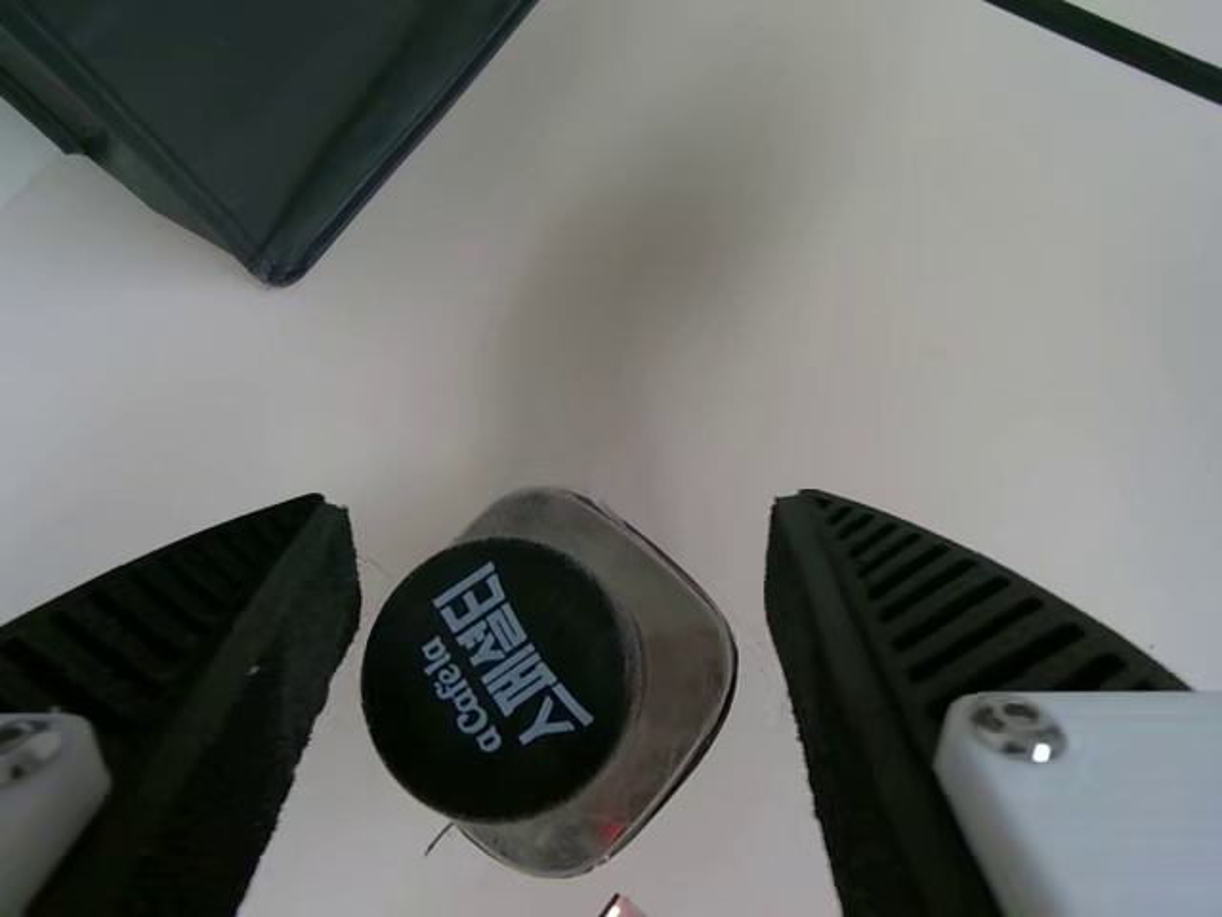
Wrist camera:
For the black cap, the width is 0.037 metres.
